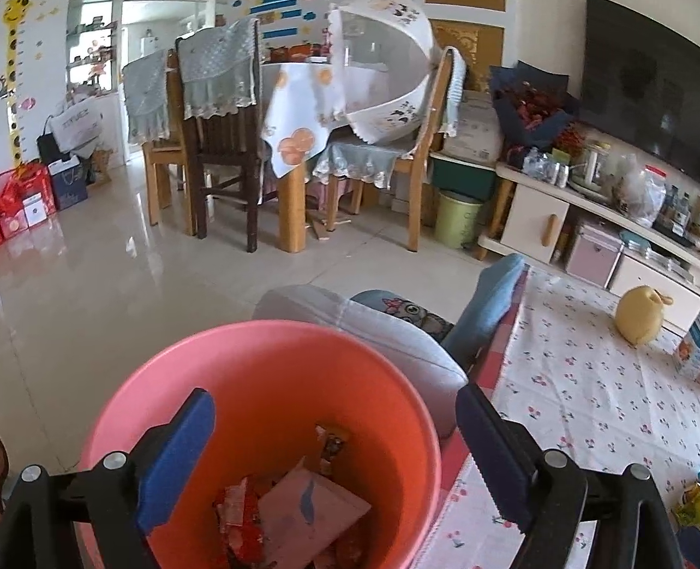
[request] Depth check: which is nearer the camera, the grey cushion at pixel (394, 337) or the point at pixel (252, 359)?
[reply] The point at pixel (252, 359)
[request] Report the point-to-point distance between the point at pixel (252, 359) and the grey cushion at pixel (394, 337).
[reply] 0.133 m
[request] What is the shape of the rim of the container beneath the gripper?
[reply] Round
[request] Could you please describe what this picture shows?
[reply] The picture shows a tiled living and dining area with cloth-covered tables, chairs and a television, seen from behind a two-fingered gripper above a plastic bin containing some litter.
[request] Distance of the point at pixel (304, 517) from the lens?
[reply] 0.256 m
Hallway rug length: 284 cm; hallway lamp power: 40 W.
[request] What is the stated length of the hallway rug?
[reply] The stated length of the hallway rug is 284 cm.
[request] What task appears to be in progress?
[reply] The gripper appears to be putting rubbish into a bin.
